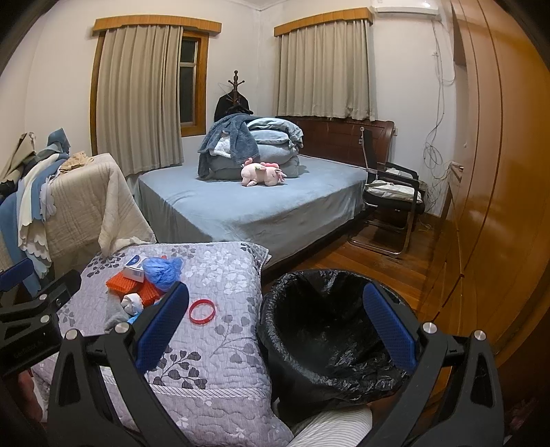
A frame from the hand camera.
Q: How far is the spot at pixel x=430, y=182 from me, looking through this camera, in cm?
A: About 179.0 cm
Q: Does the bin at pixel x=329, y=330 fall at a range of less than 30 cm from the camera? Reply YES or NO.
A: NO
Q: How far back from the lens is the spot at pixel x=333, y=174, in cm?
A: About 177.7 cm
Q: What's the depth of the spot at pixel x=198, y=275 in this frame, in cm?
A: About 52.5 cm
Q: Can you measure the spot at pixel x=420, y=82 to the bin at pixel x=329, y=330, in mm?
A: About 2527 mm
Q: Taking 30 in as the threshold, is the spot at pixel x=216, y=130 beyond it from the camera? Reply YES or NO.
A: YES
